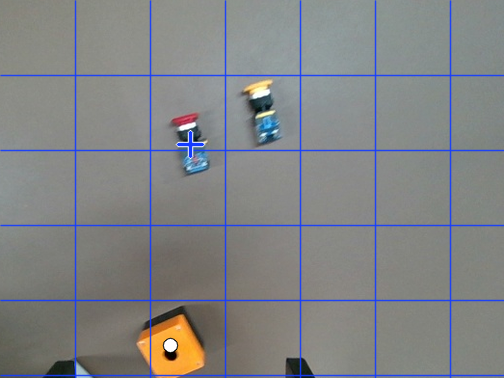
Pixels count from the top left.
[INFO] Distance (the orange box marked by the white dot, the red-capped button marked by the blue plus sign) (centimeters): 28.8
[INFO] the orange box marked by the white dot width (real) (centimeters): 8.3
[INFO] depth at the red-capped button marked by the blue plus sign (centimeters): 51.1
